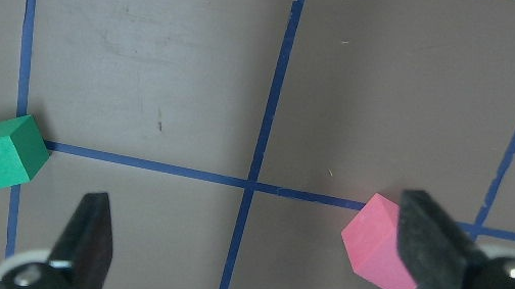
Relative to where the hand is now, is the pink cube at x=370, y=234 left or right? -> Right.
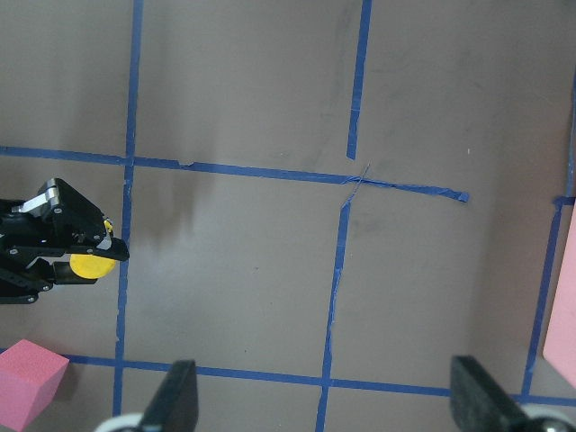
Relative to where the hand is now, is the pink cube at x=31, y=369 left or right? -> Left.
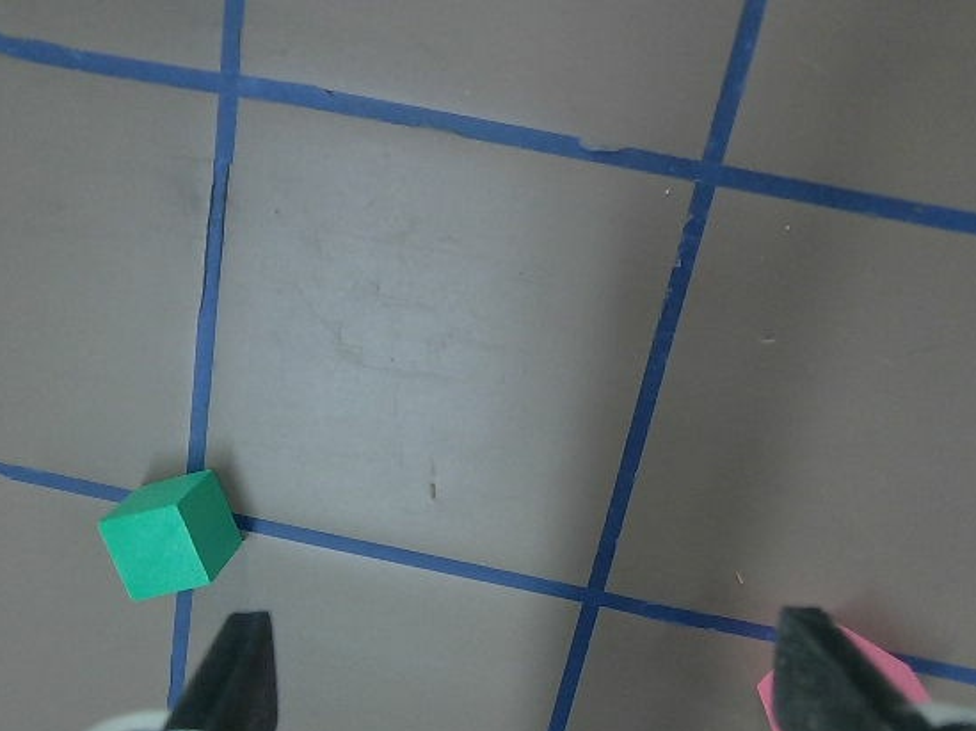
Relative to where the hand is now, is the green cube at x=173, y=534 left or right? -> Left.
